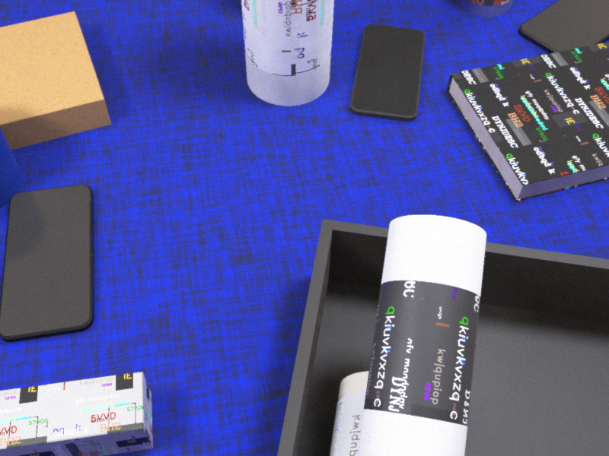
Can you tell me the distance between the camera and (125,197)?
0.637m

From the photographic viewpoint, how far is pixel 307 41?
2.139ft

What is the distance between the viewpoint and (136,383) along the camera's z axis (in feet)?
1.590

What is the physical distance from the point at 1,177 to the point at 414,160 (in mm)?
379

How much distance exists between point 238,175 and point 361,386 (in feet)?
0.879

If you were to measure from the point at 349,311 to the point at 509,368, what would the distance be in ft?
0.434

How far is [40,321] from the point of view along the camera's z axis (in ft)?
1.800

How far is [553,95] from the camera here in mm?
692

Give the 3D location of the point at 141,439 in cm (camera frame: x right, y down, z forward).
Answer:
(-11.3, 14.7, 48.1)

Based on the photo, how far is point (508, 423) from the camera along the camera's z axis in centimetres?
51.0

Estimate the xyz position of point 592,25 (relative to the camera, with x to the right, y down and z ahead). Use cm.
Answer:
(32.8, -23.1, 78.7)

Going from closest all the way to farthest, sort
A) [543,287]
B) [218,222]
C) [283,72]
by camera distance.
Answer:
[543,287]
[218,222]
[283,72]

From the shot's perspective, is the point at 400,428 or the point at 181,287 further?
the point at 181,287

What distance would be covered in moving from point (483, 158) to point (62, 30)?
0.452 meters

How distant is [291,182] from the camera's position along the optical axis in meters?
0.651

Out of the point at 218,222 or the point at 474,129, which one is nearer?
the point at 218,222

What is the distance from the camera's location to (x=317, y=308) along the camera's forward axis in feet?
1.586

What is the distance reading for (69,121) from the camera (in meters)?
0.669

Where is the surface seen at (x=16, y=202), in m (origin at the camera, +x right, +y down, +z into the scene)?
(-0.258, -0.023, 0.620)

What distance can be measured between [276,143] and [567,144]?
277 mm

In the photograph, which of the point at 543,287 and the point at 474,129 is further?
the point at 474,129

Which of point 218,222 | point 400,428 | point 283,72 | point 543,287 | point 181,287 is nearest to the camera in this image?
point 400,428

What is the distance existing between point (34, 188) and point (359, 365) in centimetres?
34.3
